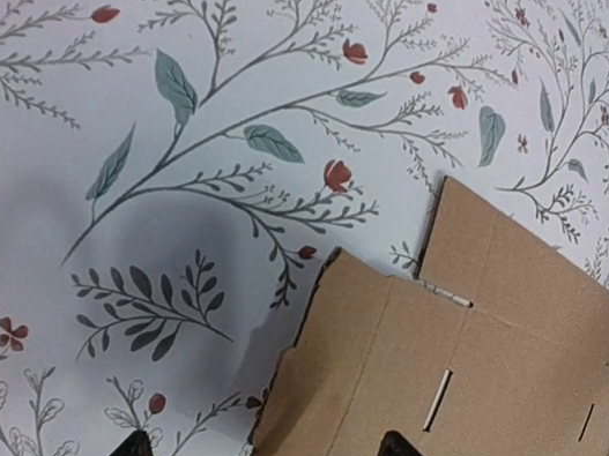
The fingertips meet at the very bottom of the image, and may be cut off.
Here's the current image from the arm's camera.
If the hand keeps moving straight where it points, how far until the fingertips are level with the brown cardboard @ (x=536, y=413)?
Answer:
6.6cm.
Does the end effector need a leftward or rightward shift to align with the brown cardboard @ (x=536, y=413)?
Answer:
Right.
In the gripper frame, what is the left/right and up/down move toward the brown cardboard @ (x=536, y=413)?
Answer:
Right 16.4cm, down 8.1cm.
